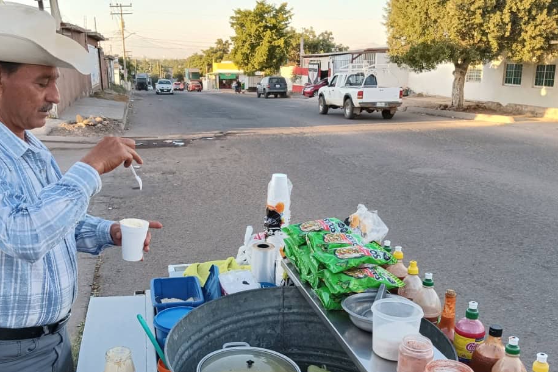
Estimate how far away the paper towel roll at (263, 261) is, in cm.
318.8
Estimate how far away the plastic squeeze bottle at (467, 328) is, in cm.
225.2
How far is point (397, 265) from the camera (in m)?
2.650
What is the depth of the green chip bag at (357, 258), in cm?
215.4
